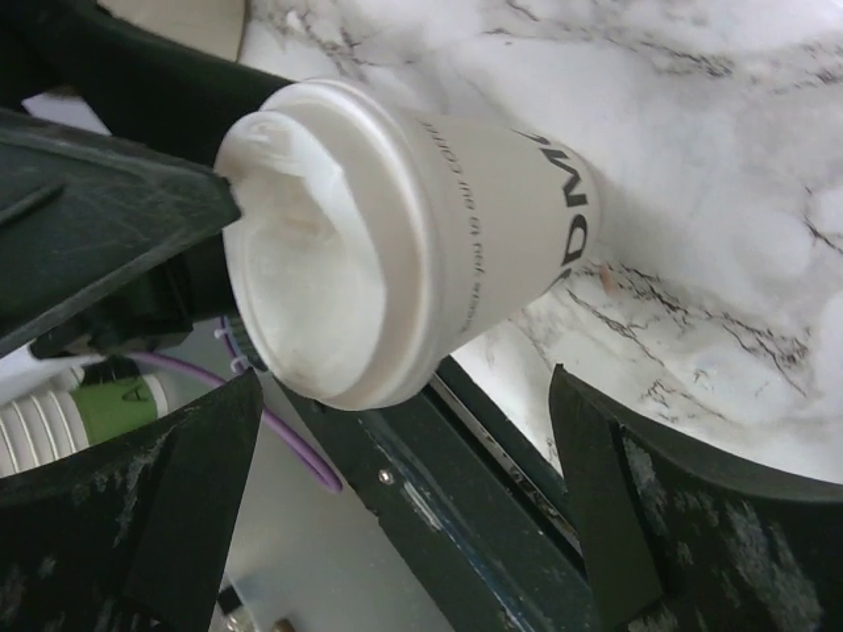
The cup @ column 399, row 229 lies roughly 5 cm from the fingertips.
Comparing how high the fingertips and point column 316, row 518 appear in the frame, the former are higher.
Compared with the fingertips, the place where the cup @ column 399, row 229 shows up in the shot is higher.
